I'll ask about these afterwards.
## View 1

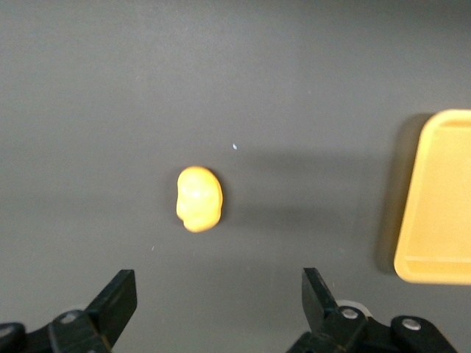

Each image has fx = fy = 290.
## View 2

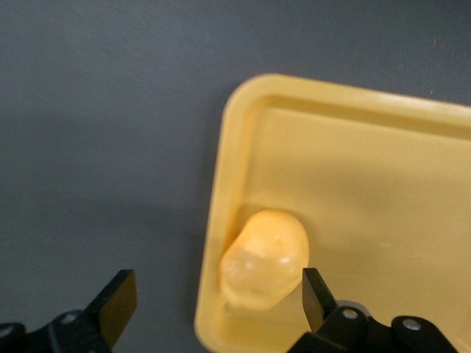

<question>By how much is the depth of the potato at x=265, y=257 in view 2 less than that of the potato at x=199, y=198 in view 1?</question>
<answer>16.5 centimetres</answer>
